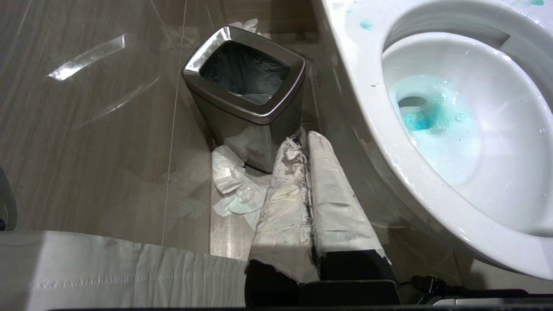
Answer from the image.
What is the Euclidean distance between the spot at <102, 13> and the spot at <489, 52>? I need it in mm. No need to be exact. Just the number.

584

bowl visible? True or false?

true

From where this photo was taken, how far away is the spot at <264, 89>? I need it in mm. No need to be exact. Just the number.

671

